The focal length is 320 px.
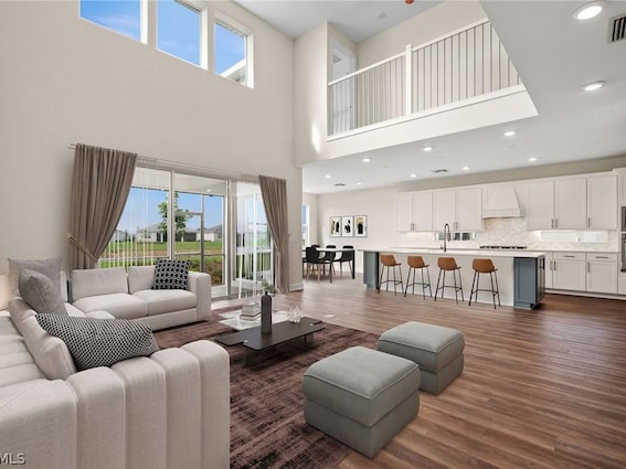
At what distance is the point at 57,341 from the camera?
138 centimetres

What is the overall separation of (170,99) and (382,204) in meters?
7.17

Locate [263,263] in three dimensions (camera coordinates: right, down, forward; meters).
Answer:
(-1.06, 0.60, 6.79)

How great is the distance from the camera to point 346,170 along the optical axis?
787 cm

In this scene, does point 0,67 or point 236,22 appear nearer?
point 0,67

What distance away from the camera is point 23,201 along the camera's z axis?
3.91m

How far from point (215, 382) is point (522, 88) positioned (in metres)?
5.14

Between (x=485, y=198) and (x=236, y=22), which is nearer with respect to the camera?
(x=236, y=22)

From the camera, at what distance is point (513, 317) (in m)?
5.05

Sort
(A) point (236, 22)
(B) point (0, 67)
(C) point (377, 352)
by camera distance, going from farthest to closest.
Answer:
(A) point (236, 22) → (B) point (0, 67) → (C) point (377, 352)

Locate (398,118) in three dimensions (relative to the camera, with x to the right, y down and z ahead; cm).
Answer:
(147, -203, 571)

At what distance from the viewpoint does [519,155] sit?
658cm

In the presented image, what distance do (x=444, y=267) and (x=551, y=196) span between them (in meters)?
3.28

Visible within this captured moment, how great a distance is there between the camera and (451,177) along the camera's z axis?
354 inches

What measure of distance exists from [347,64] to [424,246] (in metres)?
5.38

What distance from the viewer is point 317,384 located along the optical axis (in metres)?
2.08

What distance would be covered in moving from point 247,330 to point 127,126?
12.0ft

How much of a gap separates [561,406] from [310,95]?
6585 mm

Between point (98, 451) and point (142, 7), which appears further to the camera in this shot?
point (142, 7)

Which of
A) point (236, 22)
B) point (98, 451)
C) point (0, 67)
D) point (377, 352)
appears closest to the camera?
point (98, 451)

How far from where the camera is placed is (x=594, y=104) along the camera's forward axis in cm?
409

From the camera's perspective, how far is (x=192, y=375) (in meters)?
1.50

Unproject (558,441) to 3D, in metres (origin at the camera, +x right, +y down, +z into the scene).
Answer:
(1.51, 1.28, 2.06)
